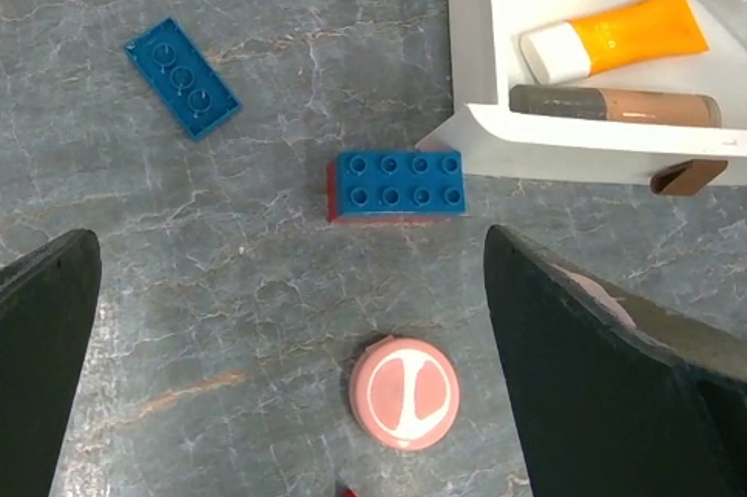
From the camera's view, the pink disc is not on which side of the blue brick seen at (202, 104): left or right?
Left.

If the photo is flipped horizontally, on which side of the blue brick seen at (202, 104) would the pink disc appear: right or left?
Left.

